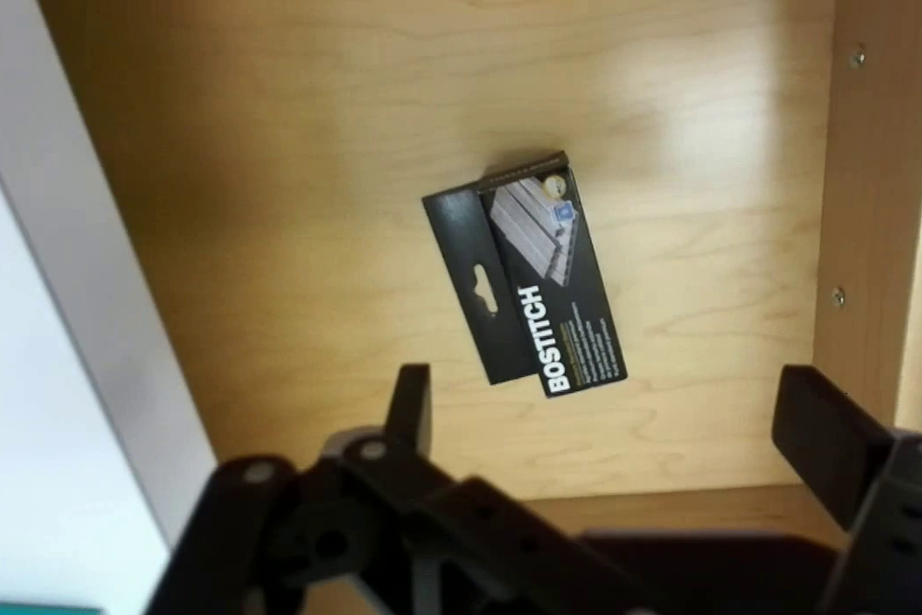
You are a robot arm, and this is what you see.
**To slide the drawer at (872, 217) toward the centre of the photo, which side of it should I push, right or left?**
Right

**The drawer at (872, 217) lands on which side, left or right, if the image is flipped side-to-side?**
Left

